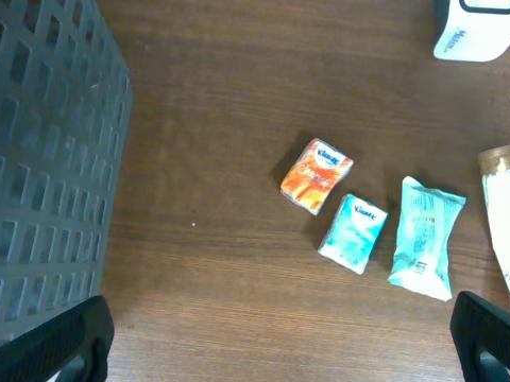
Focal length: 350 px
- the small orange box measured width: 5.0 centimeters
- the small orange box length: 7.8 centimeters
